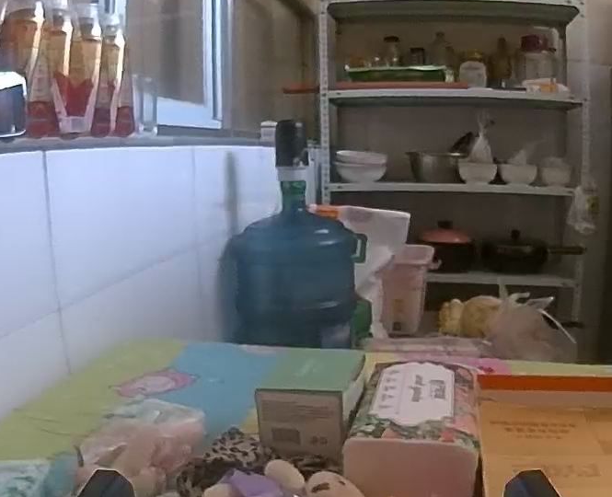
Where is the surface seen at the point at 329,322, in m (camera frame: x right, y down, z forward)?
(0.047, 0.153, 1.168)

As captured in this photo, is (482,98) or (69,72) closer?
(69,72)

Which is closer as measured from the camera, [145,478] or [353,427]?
[145,478]

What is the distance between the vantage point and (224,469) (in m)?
0.34

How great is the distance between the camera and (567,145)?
2084 mm

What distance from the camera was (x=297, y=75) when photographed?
2374 millimetres

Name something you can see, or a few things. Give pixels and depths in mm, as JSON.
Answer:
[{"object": "floral tissue box", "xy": [414, 433], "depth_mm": 331}, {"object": "shelf rack", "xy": [455, 188], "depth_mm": 2004}]

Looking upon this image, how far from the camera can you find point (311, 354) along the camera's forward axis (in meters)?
0.45

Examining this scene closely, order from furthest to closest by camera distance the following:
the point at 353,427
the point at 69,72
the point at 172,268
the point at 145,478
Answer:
1. the point at 172,268
2. the point at 69,72
3. the point at 353,427
4. the point at 145,478

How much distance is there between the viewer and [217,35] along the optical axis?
1344 mm

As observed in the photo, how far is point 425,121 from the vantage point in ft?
7.62

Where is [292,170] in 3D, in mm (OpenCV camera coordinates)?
(-29, -161, 1172)

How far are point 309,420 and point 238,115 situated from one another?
1.21m

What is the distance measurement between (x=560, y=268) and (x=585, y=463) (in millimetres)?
1874

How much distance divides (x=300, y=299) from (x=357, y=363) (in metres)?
0.72

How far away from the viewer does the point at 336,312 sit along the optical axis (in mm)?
1177

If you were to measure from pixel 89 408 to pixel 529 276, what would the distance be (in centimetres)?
186.7

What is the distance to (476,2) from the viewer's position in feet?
6.34
